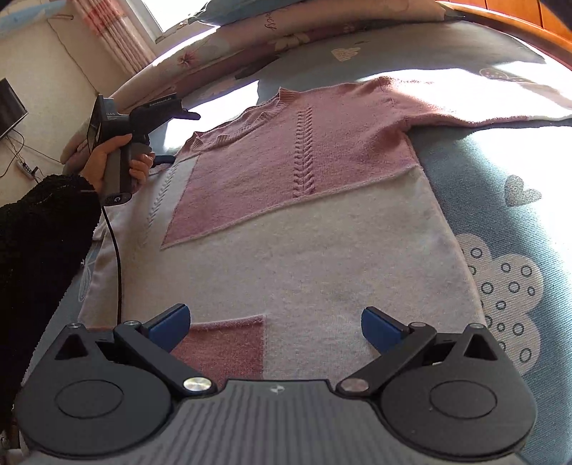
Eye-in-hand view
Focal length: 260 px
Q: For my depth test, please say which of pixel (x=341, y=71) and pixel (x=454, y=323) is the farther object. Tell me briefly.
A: Pixel (x=341, y=71) lies farther out.
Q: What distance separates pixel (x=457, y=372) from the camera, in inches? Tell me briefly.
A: 2.0 inches, roughly.
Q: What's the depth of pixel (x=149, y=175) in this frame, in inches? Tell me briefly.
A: It's roughly 18.0 inches from the lens.
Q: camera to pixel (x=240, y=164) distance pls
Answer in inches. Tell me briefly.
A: Approximately 12.7 inches.
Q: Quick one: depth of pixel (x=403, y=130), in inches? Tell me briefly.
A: It's about 9.1 inches away.
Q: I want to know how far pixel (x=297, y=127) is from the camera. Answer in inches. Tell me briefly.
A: 12.8 inches or so.
